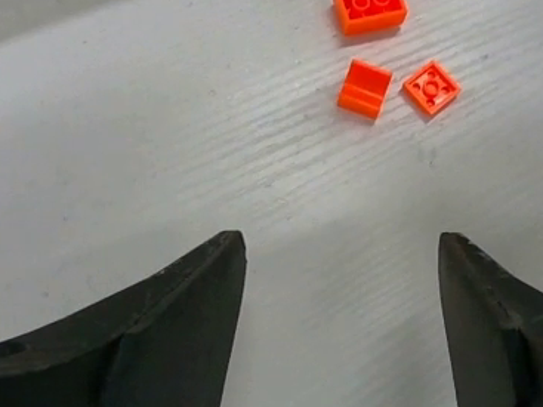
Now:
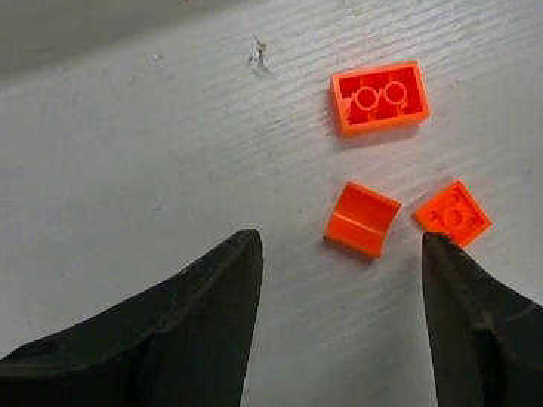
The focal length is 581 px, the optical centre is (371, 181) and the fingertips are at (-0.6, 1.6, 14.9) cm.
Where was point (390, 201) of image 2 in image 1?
[385, 72]
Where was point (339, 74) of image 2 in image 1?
out of view
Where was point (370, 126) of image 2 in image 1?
[365, 21]
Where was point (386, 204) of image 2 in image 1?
[382, 75]
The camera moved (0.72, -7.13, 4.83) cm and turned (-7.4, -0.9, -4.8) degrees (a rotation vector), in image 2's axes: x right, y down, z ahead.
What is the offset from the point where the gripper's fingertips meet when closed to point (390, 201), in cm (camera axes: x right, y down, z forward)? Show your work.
Match in image 1: (385, 72)
Lens distortion: small
Without the rotation = (385, 72) rotated by (7.4, 0.9, 4.8) degrees = (407, -6)
Shift in y = -6 - 201 = -207 px
Pixels from centre = -6 - 181 = -187 px
Depth = (focal length × move down - pixels from centre × move ahead) / shift = (581 × (-7.13) - (-187) × 4.83) / (-207) = (-4142.53 - (-903.21)) / (-207) = -3239.32 / (-207) = 15.6 cm
Right of the camera = (x - centre x) × depth / focal length = (390 - 371) × 15.6 / 581 = 0.5 cm
Down from the camera = (y - centre y) × depth / focal length = (201 - 181) × 15.6 / 581 = 0.5 cm
From the fingertips = (right, down, depth) - fingertips = (0.5, 0.5, 15.6) - (-0.6, 1.6, 14.9) = (1.1, -1.1, 0.7) cm
Would closing now pinch that exact spot? maybe
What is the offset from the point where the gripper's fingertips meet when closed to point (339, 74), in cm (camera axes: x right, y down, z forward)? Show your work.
Match in image 1: out of view, so can't triangulate
Estimated depth ≈ 15.4 cm
Right of the camera = (x - centre x) × depth / focal length = (339 - 371) × 15.4 / 581 = -0.8 cm
Down from the camera = (y - centre y) × depth / focal length = (74 - 181) × 15.4 / 581 = -2.8 cm
From the fingertips = (right, down, depth) - fingertips = (-0.8, -2.8, 15.4) - (-0.6, 1.6, 14.9) = (-0.2, -4.4, 0.5) cm
Would closing now pinch that exact spot? no
